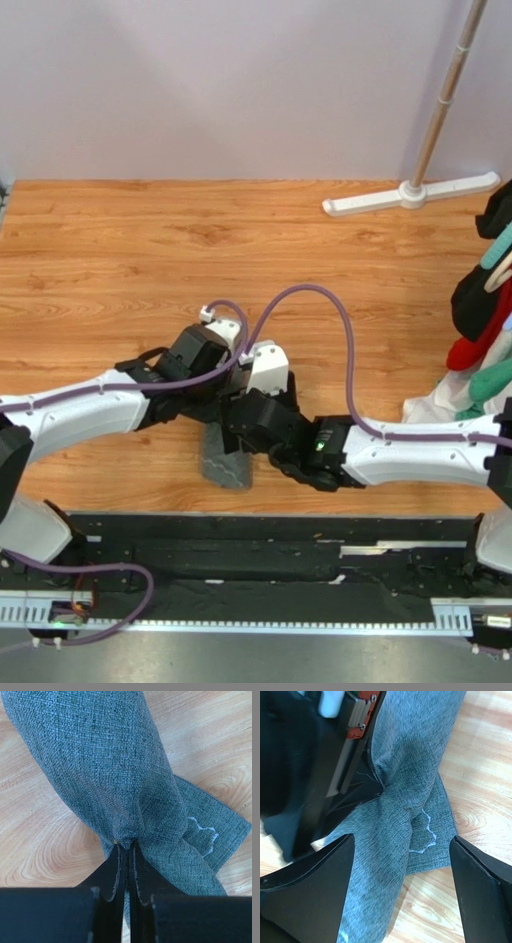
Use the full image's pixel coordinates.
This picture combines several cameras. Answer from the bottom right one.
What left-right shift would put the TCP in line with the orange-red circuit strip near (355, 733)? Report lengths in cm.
About 1.5 cm to the left, I think.
